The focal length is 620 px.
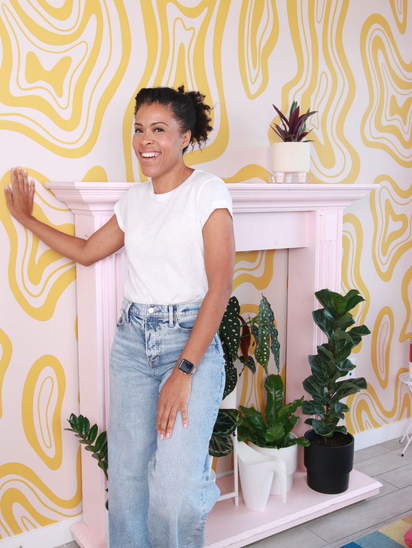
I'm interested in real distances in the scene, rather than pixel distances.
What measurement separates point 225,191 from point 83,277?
66 centimetres

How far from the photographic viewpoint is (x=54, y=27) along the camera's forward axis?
6.57 feet

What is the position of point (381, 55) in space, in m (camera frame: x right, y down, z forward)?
(0.81, -1.01, 2.87)

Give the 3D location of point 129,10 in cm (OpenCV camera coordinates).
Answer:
(-27, -91, 214)

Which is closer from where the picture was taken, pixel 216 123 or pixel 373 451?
pixel 216 123

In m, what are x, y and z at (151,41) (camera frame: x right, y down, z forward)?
(-0.19, -0.83, 2.20)

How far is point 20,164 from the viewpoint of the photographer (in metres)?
2.00

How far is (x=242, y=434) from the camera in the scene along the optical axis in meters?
2.46

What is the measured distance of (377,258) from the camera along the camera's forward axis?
9.89 ft

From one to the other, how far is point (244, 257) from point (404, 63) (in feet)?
4.24

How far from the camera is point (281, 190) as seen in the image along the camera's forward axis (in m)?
2.25

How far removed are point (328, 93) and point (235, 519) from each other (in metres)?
1.79

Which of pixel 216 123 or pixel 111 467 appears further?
pixel 216 123

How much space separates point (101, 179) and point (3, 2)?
0.62 meters

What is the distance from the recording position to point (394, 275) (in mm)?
3096

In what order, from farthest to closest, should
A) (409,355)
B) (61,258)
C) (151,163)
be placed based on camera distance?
1. (409,355)
2. (61,258)
3. (151,163)

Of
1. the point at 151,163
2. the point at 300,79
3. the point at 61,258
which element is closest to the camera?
the point at 151,163

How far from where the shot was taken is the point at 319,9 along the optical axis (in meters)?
2.64

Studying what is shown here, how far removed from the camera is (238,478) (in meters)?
2.55

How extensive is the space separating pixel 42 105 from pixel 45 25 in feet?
0.82

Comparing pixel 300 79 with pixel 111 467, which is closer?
pixel 111 467

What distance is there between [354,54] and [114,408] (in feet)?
6.37

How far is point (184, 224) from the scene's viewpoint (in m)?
1.65
